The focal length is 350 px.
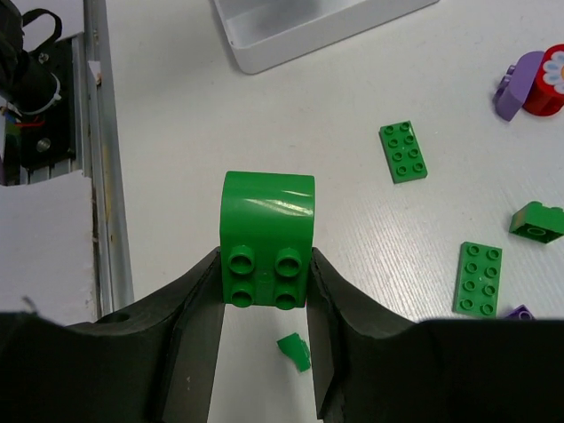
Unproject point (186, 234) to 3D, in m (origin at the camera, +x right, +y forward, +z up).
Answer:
(-0.102, 0.374, -0.024)

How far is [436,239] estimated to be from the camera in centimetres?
32.6

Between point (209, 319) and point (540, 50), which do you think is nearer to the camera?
point (209, 319)

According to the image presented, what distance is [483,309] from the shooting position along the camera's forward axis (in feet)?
0.943

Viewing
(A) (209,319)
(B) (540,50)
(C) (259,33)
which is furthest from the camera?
(C) (259,33)

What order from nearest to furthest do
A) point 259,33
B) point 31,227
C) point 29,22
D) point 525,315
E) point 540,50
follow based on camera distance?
point 525,315, point 540,50, point 31,227, point 259,33, point 29,22

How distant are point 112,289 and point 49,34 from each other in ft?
1.391

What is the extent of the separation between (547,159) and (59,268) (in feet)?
1.704

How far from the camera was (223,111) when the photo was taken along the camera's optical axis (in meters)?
0.422

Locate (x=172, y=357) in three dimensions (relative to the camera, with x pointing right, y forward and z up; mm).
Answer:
(-23, 71, -30)

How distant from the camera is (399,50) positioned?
409 mm

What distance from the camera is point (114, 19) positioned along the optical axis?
0.518m

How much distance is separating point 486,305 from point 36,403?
0.326 meters

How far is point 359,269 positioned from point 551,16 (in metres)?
0.360

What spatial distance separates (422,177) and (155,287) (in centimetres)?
29.3

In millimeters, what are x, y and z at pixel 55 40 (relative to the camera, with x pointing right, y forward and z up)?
(-338, 517, 255)

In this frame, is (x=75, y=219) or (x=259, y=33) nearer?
(x=75, y=219)

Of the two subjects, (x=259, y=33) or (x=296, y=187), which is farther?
(x=259, y=33)

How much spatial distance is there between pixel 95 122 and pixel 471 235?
1.532 ft

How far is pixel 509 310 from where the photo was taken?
29.5 centimetres

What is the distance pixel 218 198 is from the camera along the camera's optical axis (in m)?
0.382

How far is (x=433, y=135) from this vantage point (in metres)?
0.364

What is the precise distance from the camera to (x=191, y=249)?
0.367m
